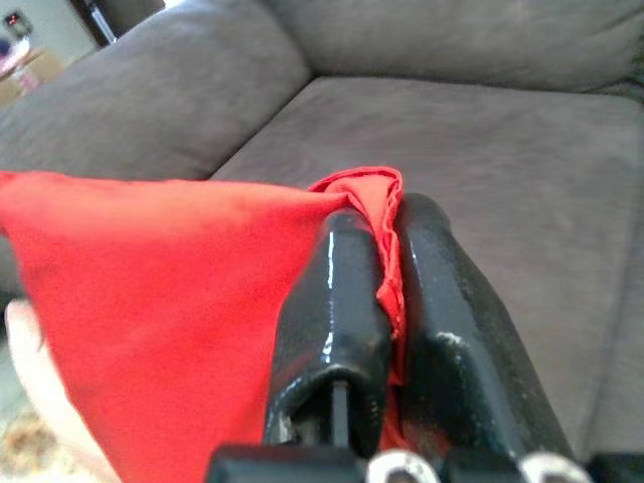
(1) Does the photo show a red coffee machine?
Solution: no
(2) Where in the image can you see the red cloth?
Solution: [387, 236]
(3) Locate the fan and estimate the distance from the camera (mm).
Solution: I can't find the fan in this picture.
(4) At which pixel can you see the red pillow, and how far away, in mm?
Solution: I can't tell, because I don't see any red pillow.
